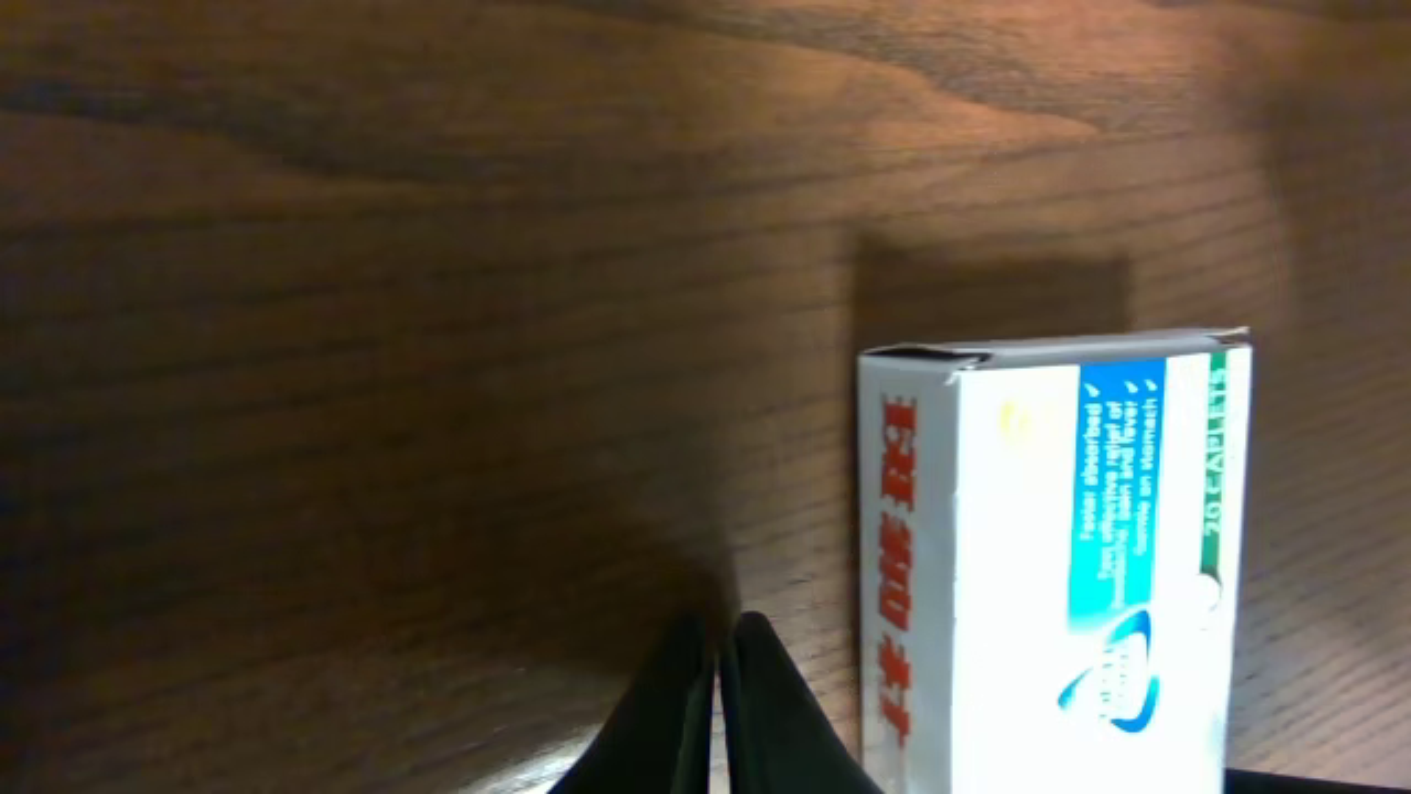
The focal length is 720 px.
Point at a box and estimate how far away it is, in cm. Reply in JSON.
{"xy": [1050, 448], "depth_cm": 8.4}
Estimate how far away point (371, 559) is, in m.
0.08
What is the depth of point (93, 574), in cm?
7.3
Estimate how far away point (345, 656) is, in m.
0.08
